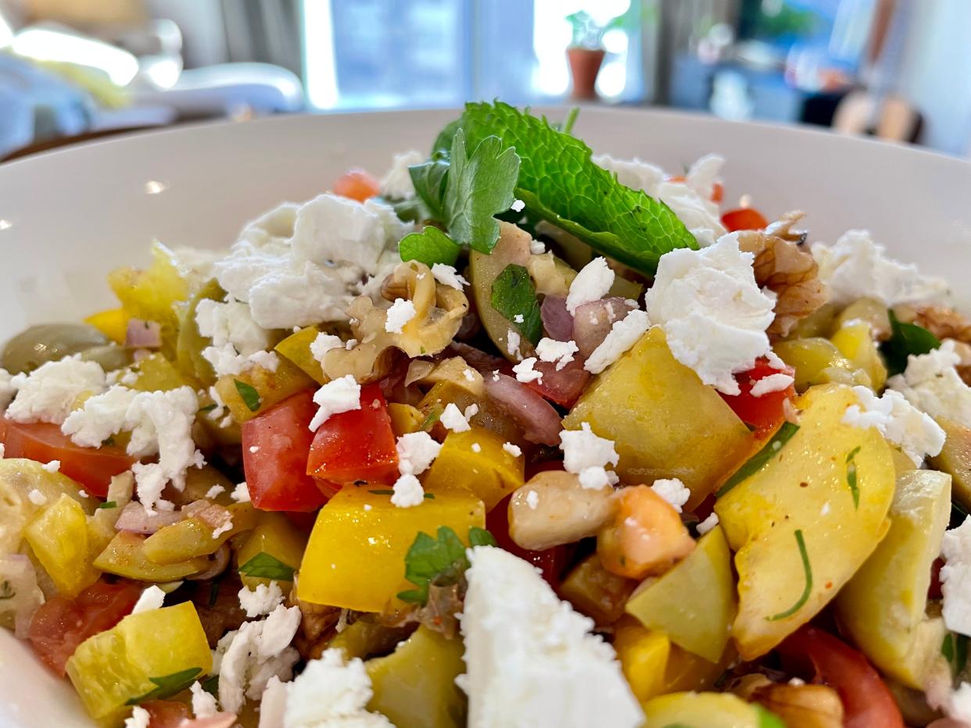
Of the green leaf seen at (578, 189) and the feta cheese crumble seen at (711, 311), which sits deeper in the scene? The green leaf
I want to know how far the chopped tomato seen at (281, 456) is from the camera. Approximately 184 millimetres
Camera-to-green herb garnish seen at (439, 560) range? Approximately 165 millimetres
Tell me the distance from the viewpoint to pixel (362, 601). Approximately 169 millimetres
